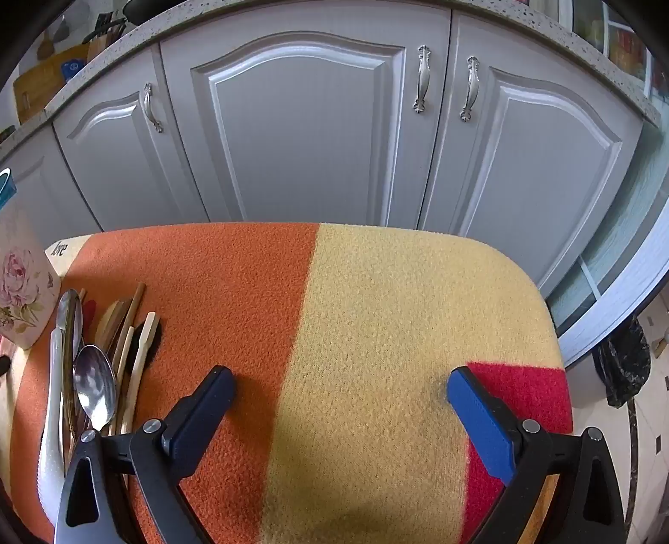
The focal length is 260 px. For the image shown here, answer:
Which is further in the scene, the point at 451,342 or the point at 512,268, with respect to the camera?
the point at 512,268

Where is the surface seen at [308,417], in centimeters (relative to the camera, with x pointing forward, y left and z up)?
(9.7, 1.1, -6.0)

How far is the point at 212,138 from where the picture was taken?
0.387 metres

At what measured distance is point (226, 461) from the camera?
0.082 metres

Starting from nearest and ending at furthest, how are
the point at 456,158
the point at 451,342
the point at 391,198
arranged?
1. the point at 451,342
2. the point at 456,158
3. the point at 391,198

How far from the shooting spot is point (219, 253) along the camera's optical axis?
0.162 m

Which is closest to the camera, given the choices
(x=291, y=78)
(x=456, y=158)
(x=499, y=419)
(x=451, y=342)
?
(x=499, y=419)

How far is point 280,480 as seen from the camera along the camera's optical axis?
0.257 ft

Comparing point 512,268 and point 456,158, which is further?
point 456,158

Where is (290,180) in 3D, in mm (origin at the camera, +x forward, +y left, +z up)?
(446, 78, 164)

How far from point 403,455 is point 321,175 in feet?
1.396

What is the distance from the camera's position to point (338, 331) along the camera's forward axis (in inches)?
4.87

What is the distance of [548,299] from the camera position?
2.021ft

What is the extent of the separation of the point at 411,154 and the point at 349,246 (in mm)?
303

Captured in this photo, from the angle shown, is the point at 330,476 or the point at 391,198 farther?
the point at 391,198

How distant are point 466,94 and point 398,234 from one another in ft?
0.988

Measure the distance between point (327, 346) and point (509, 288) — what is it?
11.8cm

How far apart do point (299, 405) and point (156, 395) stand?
0.075 meters

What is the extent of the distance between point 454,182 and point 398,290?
356mm

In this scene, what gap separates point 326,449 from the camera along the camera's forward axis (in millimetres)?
88

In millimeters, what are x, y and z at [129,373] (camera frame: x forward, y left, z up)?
(105, 114, -53)

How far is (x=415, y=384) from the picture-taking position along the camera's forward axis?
10.5cm

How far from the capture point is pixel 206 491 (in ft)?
0.235
